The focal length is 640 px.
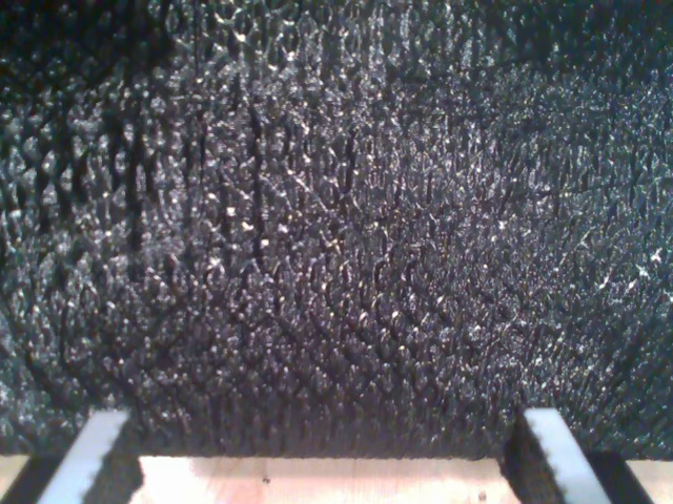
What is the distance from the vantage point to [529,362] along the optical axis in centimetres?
25.6

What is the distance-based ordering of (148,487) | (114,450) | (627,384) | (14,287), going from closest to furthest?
(114,450), (14,287), (627,384), (148,487)

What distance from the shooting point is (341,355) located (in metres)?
0.247

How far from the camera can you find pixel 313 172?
24.7 cm

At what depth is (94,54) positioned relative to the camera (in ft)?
0.786

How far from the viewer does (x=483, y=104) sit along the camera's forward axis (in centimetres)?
25.9

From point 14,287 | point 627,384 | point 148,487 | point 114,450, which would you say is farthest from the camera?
point 148,487

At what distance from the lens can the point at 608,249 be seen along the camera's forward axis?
0.261m

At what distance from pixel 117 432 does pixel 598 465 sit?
0.087 metres

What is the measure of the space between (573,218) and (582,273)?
22 mm

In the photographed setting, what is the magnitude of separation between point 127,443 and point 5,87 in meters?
0.169

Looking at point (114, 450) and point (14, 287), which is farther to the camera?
point (14, 287)

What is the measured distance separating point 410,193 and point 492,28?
77 millimetres

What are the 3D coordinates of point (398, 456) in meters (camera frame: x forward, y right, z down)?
(0.253, 0.024, 0.078)

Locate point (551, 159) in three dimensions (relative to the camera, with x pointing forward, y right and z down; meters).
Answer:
(0.260, 0.086, -0.040)

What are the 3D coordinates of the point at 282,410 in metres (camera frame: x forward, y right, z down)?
(0.245, -0.021, 0.058)

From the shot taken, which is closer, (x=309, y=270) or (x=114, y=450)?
(x=114, y=450)

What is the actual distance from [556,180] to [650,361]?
8.3cm

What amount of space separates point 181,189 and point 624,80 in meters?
0.185

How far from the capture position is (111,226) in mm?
236

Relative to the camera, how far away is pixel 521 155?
259mm

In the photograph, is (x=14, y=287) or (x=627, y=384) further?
(x=627, y=384)

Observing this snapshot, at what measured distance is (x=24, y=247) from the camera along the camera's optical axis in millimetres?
231
